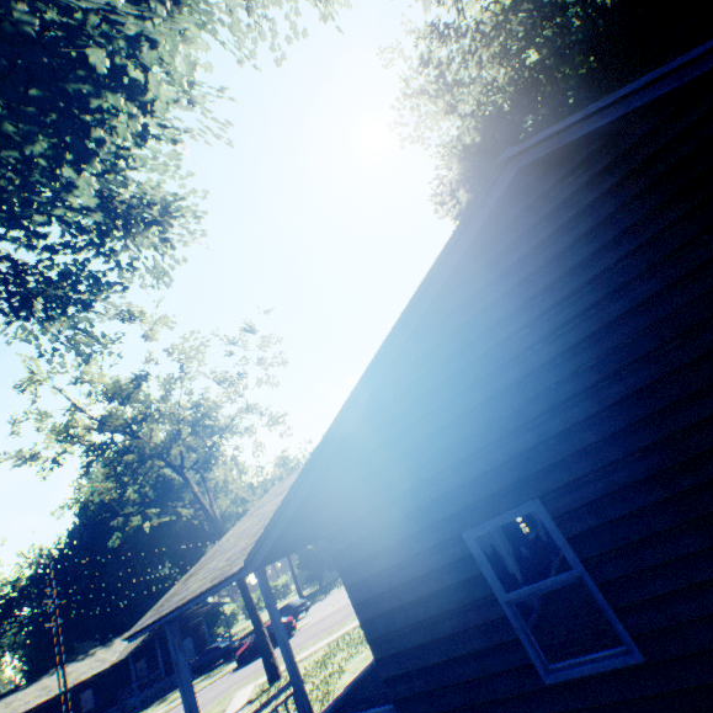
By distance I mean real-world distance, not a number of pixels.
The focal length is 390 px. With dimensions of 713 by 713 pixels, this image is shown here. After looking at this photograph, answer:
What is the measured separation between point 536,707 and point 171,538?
7163cm

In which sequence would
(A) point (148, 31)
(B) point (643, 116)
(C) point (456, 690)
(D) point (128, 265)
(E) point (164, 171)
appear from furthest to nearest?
1. (D) point (128, 265)
2. (E) point (164, 171)
3. (A) point (148, 31)
4. (C) point (456, 690)
5. (B) point (643, 116)

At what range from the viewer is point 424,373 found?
17.5ft

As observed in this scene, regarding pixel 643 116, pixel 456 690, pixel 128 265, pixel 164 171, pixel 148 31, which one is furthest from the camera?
pixel 128 265

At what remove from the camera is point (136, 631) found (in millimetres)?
7763

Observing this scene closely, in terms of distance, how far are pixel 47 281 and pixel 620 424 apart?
21753 mm

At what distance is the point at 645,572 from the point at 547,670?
1.54m

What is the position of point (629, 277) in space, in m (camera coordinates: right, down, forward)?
(2.79, -0.81, 4.11)

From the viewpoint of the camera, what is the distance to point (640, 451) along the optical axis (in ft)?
13.1

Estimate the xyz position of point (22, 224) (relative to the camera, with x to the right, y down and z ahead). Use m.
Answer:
(-11.24, -4.45, 12.70)

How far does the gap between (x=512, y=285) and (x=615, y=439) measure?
1951 millimetres

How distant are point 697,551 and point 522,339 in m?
2.45

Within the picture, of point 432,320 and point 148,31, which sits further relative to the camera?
point 148,31

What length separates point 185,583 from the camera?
8666mm

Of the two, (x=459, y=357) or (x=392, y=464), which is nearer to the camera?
(x=459, y=357)

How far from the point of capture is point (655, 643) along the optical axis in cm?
387

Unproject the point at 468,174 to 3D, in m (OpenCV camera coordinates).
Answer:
(4.84, -7.94, 17.04)

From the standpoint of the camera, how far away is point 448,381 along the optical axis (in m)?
5.13

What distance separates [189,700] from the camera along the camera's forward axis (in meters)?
7.71

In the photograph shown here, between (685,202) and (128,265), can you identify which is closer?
(685,202)

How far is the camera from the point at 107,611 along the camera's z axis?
51336mm

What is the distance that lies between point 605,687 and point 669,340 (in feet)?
11.3

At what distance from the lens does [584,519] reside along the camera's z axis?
4233 mm
